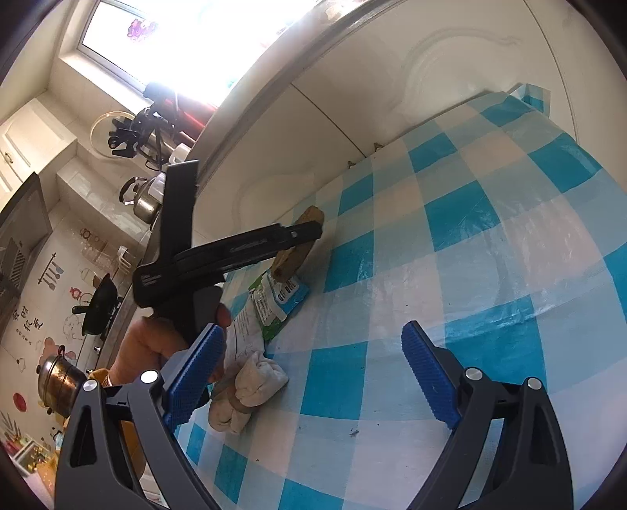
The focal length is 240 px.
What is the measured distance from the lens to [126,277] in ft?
3.294

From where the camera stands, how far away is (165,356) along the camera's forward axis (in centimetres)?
16.1

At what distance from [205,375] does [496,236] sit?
0.601 ft

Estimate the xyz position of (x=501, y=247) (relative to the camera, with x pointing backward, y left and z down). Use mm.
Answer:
(-119, -118, -8)

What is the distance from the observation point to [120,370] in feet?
0.495

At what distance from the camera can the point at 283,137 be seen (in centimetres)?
33.8

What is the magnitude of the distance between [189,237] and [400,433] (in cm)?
19.3

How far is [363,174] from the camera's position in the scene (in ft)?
1.040

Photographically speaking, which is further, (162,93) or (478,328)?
(162,93)

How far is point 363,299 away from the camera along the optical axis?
0.188 metres

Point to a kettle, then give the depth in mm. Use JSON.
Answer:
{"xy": [143, 200], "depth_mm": 782}

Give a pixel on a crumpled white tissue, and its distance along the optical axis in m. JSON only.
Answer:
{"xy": [251, 387], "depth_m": 0.171}

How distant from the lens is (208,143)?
0.332 meters

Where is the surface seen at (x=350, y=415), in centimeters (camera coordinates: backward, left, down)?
(-13.2, -2.3, 10.1)

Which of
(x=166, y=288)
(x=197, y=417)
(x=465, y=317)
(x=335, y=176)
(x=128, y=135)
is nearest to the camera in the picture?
(x=465, y=317)

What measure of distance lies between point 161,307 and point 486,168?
0.299 metres

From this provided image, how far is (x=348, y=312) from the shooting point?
0.192 m

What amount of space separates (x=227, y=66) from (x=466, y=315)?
1.077 meters

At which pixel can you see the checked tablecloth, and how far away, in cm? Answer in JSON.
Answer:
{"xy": [470, 275], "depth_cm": 12.9}
